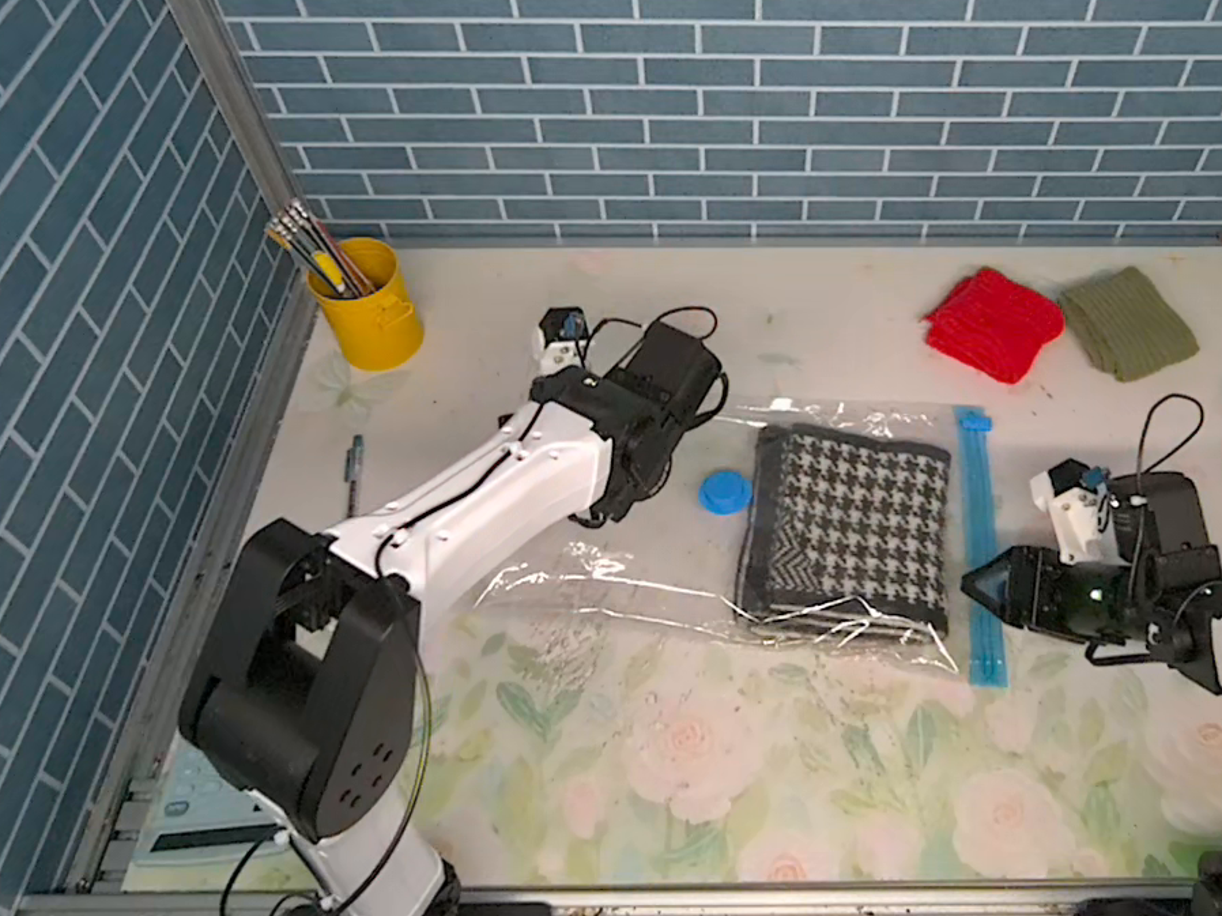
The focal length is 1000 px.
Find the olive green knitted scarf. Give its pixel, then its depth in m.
(1121, 319), 1.101 m
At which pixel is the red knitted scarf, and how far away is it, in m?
(995, 324), 1.101 m
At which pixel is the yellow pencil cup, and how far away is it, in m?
(380, 331), 1.070 m
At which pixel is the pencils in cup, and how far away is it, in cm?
(300, 229), 101.8 cm
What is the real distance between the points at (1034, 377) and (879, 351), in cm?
17.1
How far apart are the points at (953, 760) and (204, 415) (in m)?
0.819
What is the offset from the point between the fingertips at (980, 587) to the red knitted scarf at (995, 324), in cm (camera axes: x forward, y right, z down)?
19.4, 6.1, -23.9
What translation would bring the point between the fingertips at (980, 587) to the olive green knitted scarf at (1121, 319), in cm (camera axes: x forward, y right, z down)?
19.4, 20.0, -24.5
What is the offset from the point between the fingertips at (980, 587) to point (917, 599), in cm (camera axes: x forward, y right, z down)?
-1.4, -5.9, 0.7
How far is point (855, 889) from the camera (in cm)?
79.8
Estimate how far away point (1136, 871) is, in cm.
79.6
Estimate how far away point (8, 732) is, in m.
0.765
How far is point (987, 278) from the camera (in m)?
1.142
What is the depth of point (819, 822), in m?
0.819
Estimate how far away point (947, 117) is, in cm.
113.1
